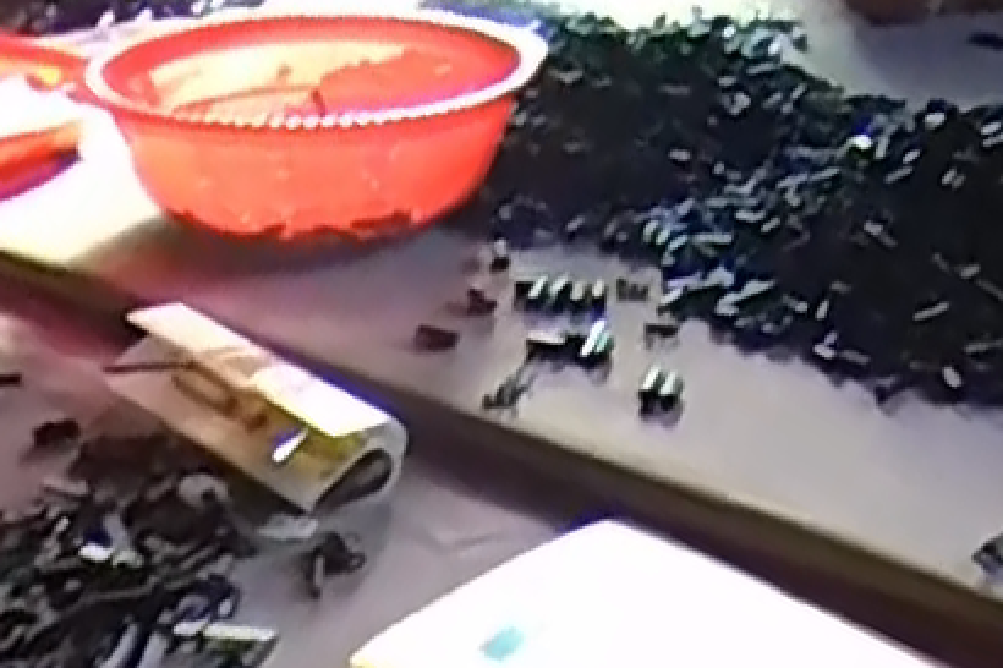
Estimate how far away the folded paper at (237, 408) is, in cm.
66.1
